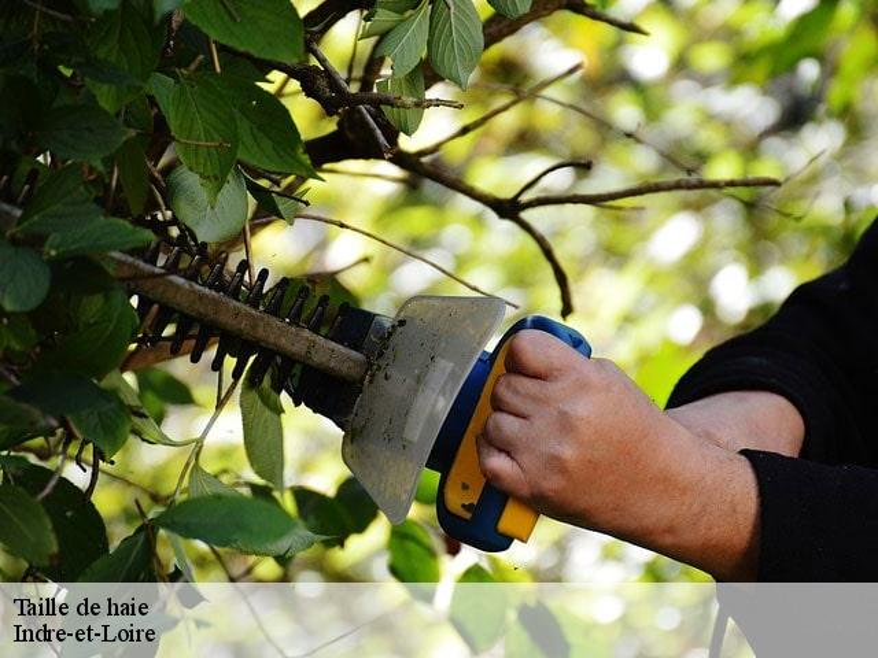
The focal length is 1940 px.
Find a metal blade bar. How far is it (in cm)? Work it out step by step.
Pixel: (239, 320)
Edges: (107, 257), (365, 374)
Span in pixels = √((365 - 107)² + (374 - 257)²) = 283 px
True span ≈ 14.7 cm
Distance from the camera = focal length × true span / span in pixels = 1940 × 14.7 / 283 = 100.8 cm
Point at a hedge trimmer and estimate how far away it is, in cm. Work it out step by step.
Pixel: (357, 376)
Edges: (114, 252), (534, 512)
Span in pixels = √((534 - 114)² + (512 - 252)²) = 494 px
True span ≈ 27.1 cm
Distance from the camera = focal length × true span / span in pixels = 1940 × 27.1 / 494 = 106.4 cm
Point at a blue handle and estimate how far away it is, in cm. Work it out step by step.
Pixel: (454, 436)
Edges: (454, 535), (528, 315)
Span in pixels = √((528 - 454)² + (535 - 315)²) = 232 px
True span ≈ 13.0 cm
Distance from the camera = focal length × true span / span in pixels = 1940 × 13.0 / 232 = 108.7 cm
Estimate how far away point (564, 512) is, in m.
1.068
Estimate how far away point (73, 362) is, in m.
0.851
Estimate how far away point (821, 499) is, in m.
1.129
